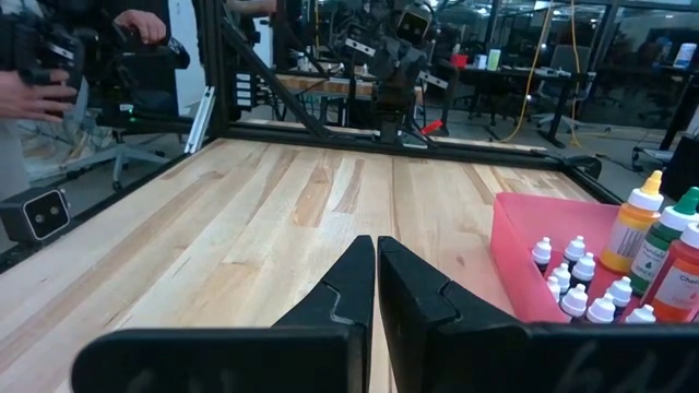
### Point column 387, row 169 vs point column 98, row 157: is the first one farther from the camera?
no

### Could you check if point column 630, row 128 is closer to the camera than 20 feet?
yes

### Which is at less depth: point column 357, row 230 or point column 569, row 33?
point column 357, row 230

### From this vantage point, how far off is point column 613, row 100? A rough figure will do. Say it as you would aloud.
twelve feet

### What is the distance between the camera and point column 622, row 170? A rough figure will do. Say it as you would aloud.
ten feet

### Give an estimate of the distance between point column 387, row 169 and point column 630, row 128. A rough figure will do. Say it as you would aloud.
fourteen feet

### How far is point column 613, row 100 to point column 98, row 157? A rough figure will do. Say it as you would aloud.
sixteen feet

